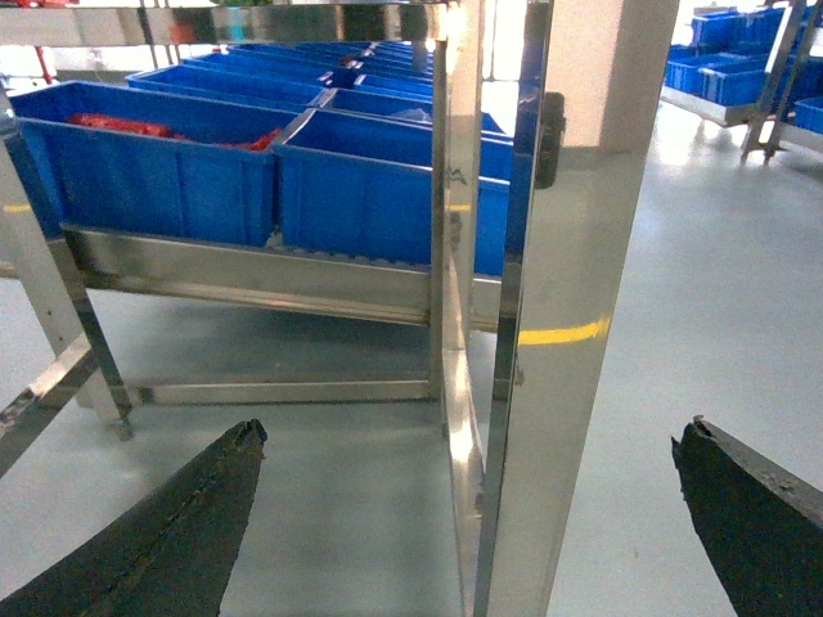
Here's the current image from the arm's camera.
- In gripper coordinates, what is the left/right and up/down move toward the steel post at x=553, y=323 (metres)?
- 0.04 metres right; 0.03 metres down
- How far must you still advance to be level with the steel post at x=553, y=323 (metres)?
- 0.10 metres
